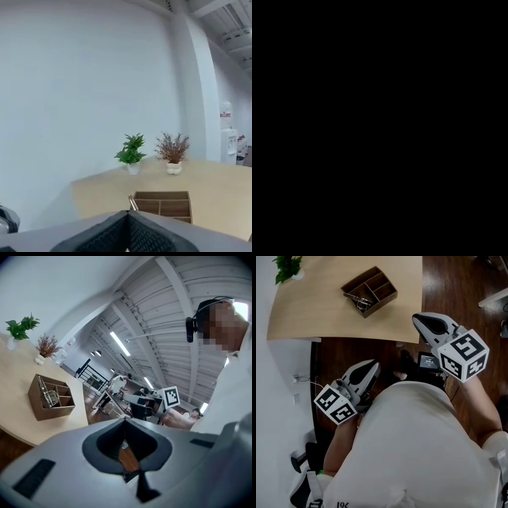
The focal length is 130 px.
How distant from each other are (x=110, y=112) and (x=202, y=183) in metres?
0.86

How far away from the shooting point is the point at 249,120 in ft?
10.83

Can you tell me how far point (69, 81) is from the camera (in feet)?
3.11

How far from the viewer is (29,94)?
0.80 meters

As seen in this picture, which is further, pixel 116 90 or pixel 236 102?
pixel 236 102

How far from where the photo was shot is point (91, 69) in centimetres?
103.5

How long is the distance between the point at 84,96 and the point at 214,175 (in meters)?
1.07

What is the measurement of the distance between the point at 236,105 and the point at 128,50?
10.386ft

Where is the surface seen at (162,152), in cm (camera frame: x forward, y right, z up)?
(80.1, 23.8, -16.8)

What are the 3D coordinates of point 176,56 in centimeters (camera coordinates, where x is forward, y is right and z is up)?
(158.1, 66.0, 94.4)

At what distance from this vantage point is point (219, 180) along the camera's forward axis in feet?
1.90

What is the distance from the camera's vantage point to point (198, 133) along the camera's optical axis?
57.83 inches

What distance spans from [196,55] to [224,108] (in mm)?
983

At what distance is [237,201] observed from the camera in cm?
37.1

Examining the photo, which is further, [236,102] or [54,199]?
[236,102]

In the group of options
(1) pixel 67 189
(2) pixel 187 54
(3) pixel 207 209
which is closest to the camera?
(3) pixel 207 209

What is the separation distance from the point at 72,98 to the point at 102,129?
1.095ft

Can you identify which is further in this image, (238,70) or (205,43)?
(238,70)

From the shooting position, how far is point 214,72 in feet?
5.29

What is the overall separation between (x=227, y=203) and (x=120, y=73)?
1.21 metres

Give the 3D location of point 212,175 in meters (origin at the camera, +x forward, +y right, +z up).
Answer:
(0.653, 0.534, -0.286)

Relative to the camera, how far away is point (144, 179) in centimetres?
77.7

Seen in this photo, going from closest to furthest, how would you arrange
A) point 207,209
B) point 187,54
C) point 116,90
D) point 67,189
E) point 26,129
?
point 207,209, point 26,129, point 67,189, point 116,90, point 187,54
